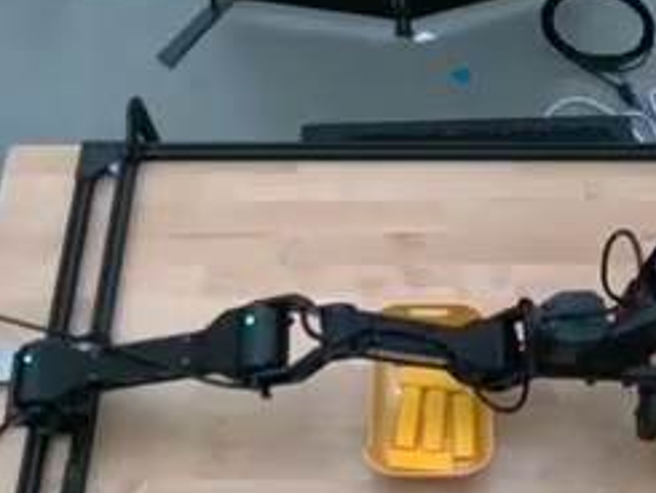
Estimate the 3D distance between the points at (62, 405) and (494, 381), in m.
0.464
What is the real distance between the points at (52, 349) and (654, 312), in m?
0.629
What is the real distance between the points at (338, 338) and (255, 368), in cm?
8.7
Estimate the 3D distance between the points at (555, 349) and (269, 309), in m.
0.296
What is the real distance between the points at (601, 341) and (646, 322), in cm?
17.7
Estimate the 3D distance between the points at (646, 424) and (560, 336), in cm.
13.9
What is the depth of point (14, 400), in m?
0.902
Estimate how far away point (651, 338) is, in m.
0.872
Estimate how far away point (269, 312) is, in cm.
86.3
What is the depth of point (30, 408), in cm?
90.5
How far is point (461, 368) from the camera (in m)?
0.905
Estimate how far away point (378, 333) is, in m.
0.859
